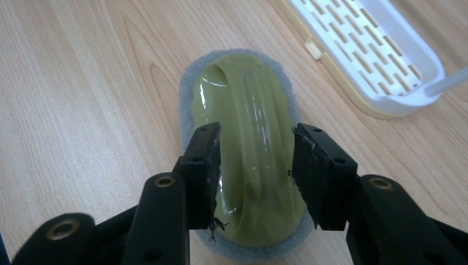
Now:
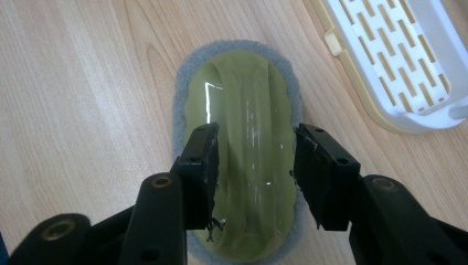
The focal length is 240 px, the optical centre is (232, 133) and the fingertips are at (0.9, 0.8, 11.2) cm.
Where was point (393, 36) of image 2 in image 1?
[363, 39]
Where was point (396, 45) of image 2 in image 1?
[367, 45]
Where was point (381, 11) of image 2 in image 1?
[348, 20]
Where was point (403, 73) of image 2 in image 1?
[378, 66]
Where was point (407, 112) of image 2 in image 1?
[389, 95]
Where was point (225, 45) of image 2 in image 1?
[221, 54]
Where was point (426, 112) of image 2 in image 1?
[405, 95]
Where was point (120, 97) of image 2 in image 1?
[127, 111]
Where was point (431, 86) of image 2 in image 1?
[403, 75]
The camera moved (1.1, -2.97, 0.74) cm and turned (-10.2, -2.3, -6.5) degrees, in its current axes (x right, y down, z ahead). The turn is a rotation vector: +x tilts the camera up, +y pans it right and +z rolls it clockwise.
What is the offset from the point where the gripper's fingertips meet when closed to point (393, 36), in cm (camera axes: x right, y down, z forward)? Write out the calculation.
Match in image 1: (363, 39)
Lens distortion: small
Without the rotation = (363, 39) rotated by (10.2, 2.3, 6.5) degrees = (402, 1)
Disparity in y = 1 − 36 = -35 px
Pixels from centre = 1 − 133 = -132 px
Depth = (focal length × move down − pixels from centre × move ahead) ÷ disparity = (240 × (-2.97) − (-132) × 0.74) ÷ (-35) = (-712.8 − (-97.68)) ÷ (-35) = -615.12 ÷ (-35) = 17.6 cm
Right of the camera = (x − centre x) × depth ÷ focal length = (393 − 232) × 17.6 ÷ 240 = 11.8 cm
Down from the camera = (y − centre y) × depth ÷ focal length = (36 − 133) × 17.6 ÷ 240 = -7.1 cm
Offset = (right, down, depth) − fingertips = (11.8, -7.1, 17.6) − (0.9, 0.8, 11.2) = (10.9, -7.9, 6.4) cm
Is that point where the fingertips would close? no
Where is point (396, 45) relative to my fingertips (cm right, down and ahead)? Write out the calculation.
Match in image 1: (367, 45)
Lens distortion: small
Without the rotation = (367, 45) rotated by (10.2, 2.3, 6.5) degrees = (405, 8)
Disparity in y = 8 − 45 = -37 px
Pixels from centre = 8 − 133 = -125 px
Depth = (focal length × move down − pixels from centre × move ahead) ÷ disparity = (240 × (-2.97) − (-125) × 0.74) ÷ (-37) = (-712.8 − (-92.5)) ÷ (-37) = -620.3 ÷ (-37) = 16.8 cm
Right of the camera = (x − centre x) × depth ÷ focal length = (396 − 232) × 16.8 ÷ 240 = 11.5 cm
Down from the camera = (y − centre y) × depth ÷ focal length = (45 − 133) × 16.8 ÷ 240 = -6.2 cm
Offset = (right, down, depth) − fingertips = (11.5, -6.2, 16.8) − (0.9, 0.8, 11.2) = (10.6, -7.0, 5.6) cm
Is that point where the fingertips would close? no
